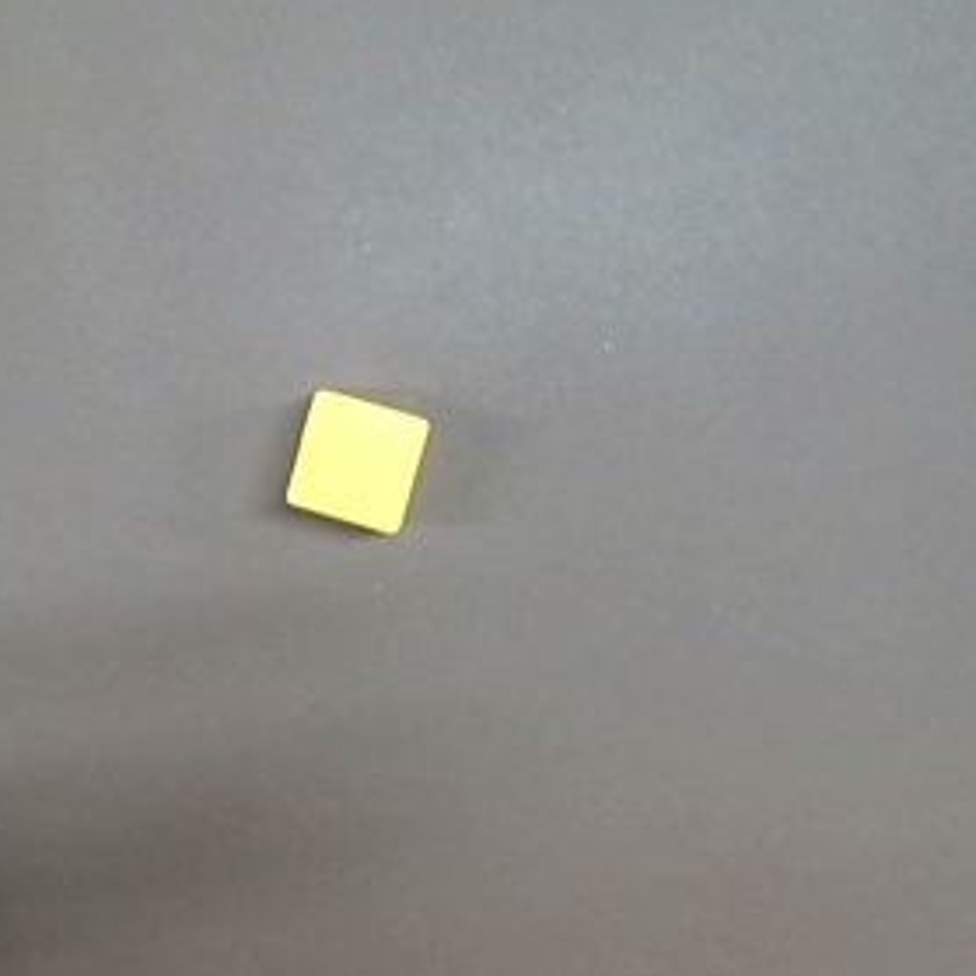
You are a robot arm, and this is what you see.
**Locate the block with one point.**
x=355, y=463

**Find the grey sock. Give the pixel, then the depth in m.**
not in the image

